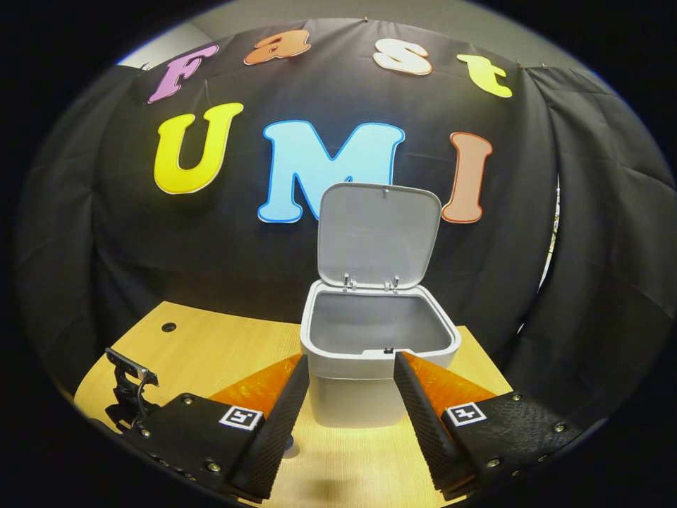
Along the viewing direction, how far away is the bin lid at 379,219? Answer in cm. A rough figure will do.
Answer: About 33 centimeters from the camera.
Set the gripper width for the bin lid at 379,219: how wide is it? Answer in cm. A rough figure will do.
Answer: The bin lid at 379,219: about 19 centimeters.
